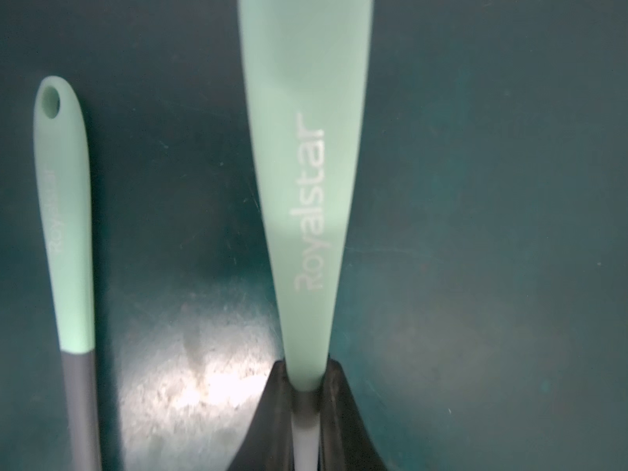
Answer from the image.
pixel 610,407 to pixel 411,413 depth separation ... 5.3 cm
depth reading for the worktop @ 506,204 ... 18.5 cm
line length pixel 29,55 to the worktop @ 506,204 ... 27.4 cm
